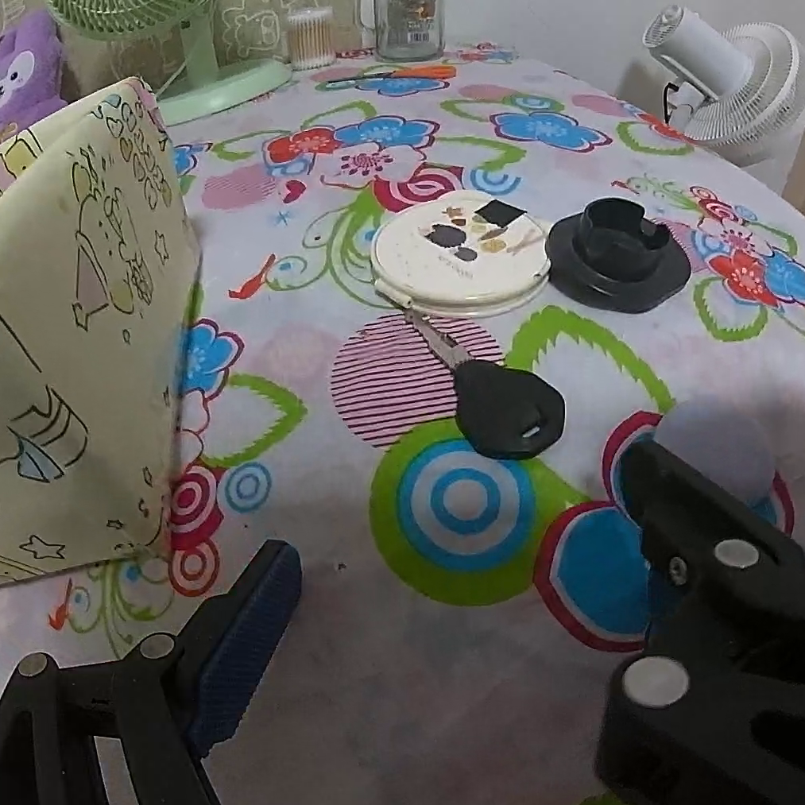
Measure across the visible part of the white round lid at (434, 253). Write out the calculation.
Physical size ≈ 6.9 cm
Edges: (371, 253), (545, 253)
Size in pixels = 545 − 371 = 174 px
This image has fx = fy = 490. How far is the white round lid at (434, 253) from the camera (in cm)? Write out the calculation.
Distance = focal length × physical size / size in pixels = 490 × 6.9 / 174 = 19.4 cm
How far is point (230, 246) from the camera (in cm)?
20.5
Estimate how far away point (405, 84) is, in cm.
36.6
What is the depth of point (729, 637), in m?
0.05
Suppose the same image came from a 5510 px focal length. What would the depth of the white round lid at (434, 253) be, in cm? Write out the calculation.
Distance = focal length × physical size / size in pixels = 5510 × 6.9 / 174 = 218.5 cm
